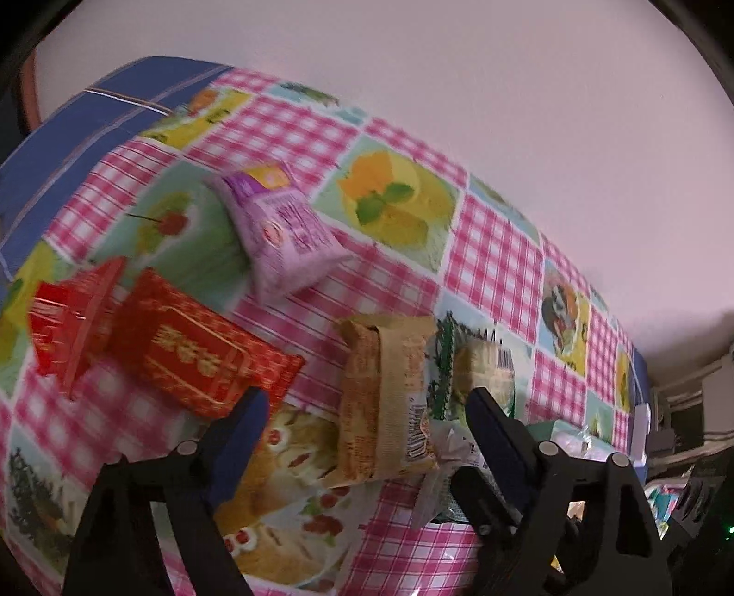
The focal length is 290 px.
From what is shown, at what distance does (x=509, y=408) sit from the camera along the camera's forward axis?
0.18 meters

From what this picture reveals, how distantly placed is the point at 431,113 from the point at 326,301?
237 mm

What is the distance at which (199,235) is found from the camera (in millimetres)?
163

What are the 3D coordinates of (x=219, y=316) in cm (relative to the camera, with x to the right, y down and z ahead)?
(-8.1, 0.9, 14.1)

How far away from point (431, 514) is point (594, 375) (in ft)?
1.01

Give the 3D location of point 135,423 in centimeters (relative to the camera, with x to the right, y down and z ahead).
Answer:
(-12.6, 6.6, 10.5)

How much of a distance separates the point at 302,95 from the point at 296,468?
34.3cm

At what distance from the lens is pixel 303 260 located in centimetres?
15.4

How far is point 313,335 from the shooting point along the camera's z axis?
0.17 meters

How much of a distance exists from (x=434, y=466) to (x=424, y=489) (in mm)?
18

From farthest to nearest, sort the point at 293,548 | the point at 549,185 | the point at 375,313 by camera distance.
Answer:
the point at 549,185, the point at 375,313, the point at 293,548

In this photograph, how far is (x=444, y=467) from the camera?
0.14 m

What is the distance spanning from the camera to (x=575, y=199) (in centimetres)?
26.1

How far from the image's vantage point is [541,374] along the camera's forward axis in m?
0.23

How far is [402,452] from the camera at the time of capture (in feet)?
0.40

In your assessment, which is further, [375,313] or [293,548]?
[375,313]

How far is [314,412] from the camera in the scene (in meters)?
0.15

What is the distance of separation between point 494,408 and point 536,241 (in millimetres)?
281

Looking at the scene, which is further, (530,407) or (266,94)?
(266,94)

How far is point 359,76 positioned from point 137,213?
25.8 centimetres

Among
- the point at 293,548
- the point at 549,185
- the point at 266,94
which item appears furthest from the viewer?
the point at 549,185

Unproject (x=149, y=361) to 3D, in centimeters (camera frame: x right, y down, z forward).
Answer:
(-11.5, 3.2, 11.6)
